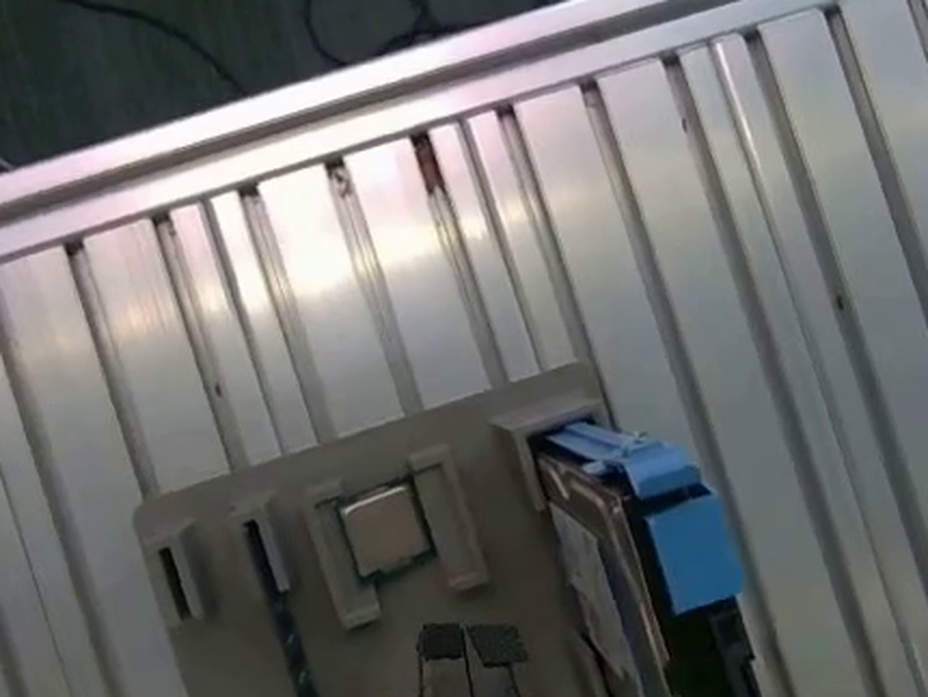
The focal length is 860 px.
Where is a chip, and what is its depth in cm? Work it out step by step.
Pixel: (376, 529)
Edge pixels: (373, 493), (397, 569)
Apparent size = sqrt((397 - 373)**2 + (569 - 493)**2) = 80 px
Actual size ~ 3.3 cm
Depth = focal length * actual size / apparent size = 860 * 3.3 / 80 = 35.5 cm
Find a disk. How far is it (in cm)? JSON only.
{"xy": [674, 538], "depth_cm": 21.9}
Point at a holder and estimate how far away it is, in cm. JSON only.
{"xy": [469, 432], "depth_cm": 36.9}
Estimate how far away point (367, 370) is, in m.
0.378
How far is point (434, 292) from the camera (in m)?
0.381
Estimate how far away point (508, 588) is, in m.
0.367
